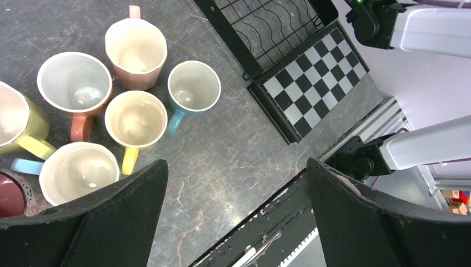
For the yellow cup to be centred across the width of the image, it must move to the right.
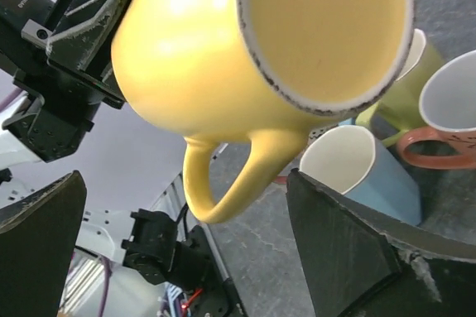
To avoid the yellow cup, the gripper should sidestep left.
